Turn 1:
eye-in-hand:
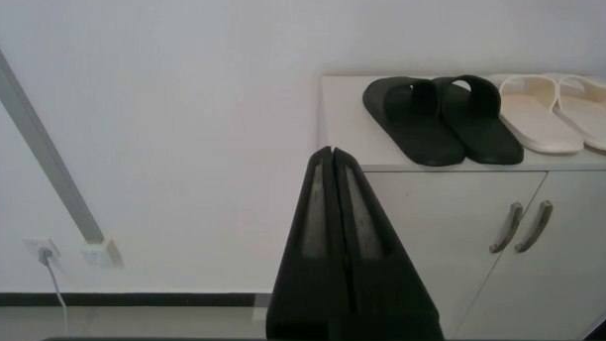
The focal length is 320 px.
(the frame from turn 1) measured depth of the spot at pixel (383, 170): 28.6 cm
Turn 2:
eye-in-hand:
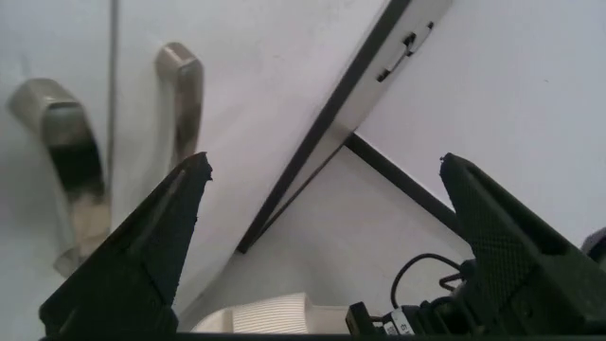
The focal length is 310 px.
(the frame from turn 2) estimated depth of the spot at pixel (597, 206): 88.5 cm
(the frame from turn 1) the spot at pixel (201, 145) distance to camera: 53.6 cm
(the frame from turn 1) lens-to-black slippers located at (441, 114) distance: 34.1 cm
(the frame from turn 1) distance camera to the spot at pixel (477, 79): 33.7 cm
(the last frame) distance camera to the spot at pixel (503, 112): 88.4 cm
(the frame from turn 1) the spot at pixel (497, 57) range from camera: 47.0 cm
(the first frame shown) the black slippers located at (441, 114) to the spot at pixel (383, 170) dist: 11.1 cm
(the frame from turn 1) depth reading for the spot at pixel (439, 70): 47.8 cm
